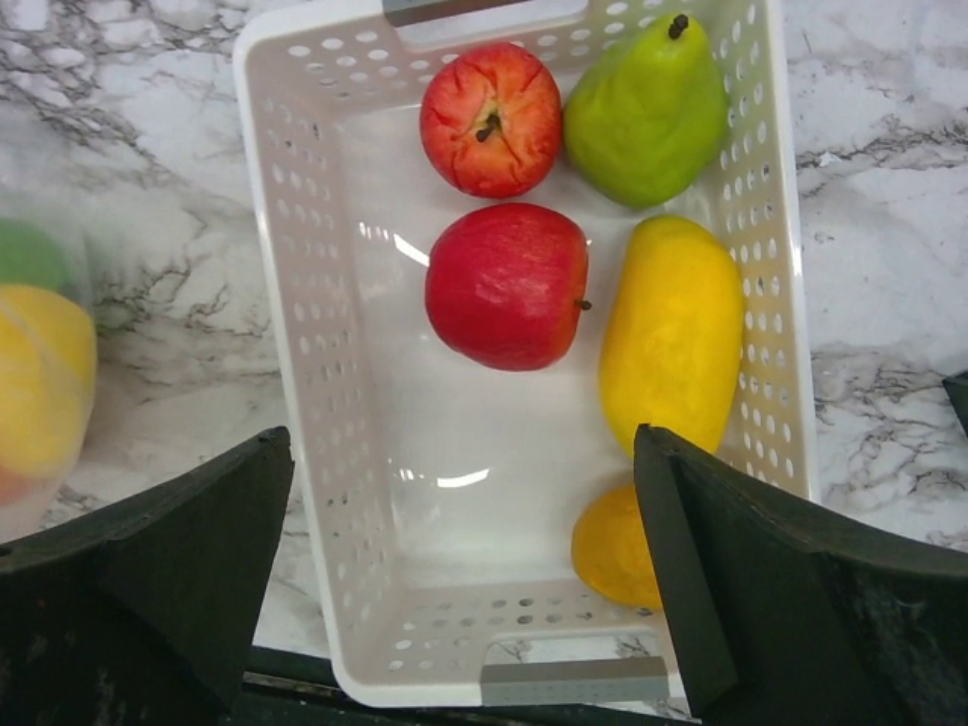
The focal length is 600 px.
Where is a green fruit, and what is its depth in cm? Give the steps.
Pixel: (646, 112)
Edge pixels: (587, 178), (711, 54)
Size in the image = √((711 − 587)² + (178 − 54)²) = 175 px
Actual size ≈ 6.7 cm
Depth = focal length × actual size / size in the image = 600 × 6.7 / 175 = 23.0 cm
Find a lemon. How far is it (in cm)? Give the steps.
Pixel: (49, 348)
Edge pixels: (48, 291), (48, 478)
Size in the image = 478 − 291 = 187 px
Actual size ≈ 8.5 cm
Depth = focal length × actual size / size in the image = 600 × 8.5 / 187 = 27.3 cm
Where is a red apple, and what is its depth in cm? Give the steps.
Pixel: (492, 102)
Edge pixels: (490, 46), (490, 197)
Size in the image = 197 − 46 = 151 px
Actual size ≈ 6.0 cm
Depth = focal length × actual size / size in the image = 600 × 6.0 / 151 = 23.8 cm
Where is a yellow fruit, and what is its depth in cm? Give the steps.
Pixel: (673, 336)
Edge pixels: (607, 331), (739, 344)
Size in the image = √((739 − 607)² + (344 − 331)²) = 133 px
Actual size ≈ 5.7 cm
Depth = focal length × actual size / size in the image = 600 × 5.7 / 133 = 25.7 cm
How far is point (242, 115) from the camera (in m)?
0.239
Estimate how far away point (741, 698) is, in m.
0.090
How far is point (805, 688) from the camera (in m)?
0.072
